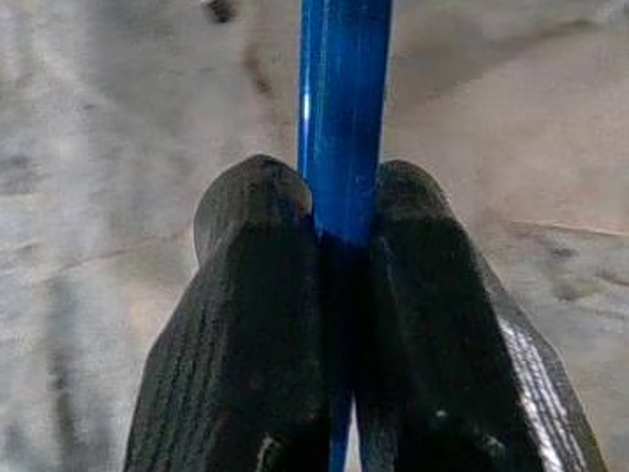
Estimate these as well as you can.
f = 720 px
Relative to the camera, the surface at column 624, row 413 sits at a depth of 84 cm.
From where the picture was taken, the surface at column 624, row 125 is about 93 cm away.
In this image, the depth of the surface at column 587, row 358 is roughly 85 cm.
Of the surface at column 328, row 273 and the surface at column 25, row 205, the camera is farther from the surface at column 25, row 205.
The surface at column 520, row 219 lies at roughly 88 cm from the camera.
The surface at column 460, row 145 appears at a camera distance of 89 cm.
